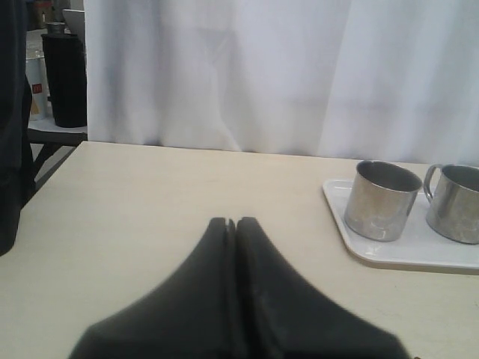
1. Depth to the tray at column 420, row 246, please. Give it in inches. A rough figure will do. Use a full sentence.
From the viewpoint of this photo, the tray at column 420, row 246 is 19 inches away.
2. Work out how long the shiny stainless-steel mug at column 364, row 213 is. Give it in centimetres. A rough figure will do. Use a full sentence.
The estimate for the length of the shiny stainless-steel mug at column 364, row 213 is 11 centimetres.
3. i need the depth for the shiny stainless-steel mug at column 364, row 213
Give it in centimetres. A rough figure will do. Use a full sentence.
Measured from the camera, the shiny stainless-steel mug at column 364, row 213 is 47 centimetres away.
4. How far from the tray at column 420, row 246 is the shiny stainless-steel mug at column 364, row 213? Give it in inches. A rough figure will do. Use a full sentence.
As the crow flies, the shiny stainless-steel mug at column 364, row 213 to the tray at column 420, row 246 is 3 inches.
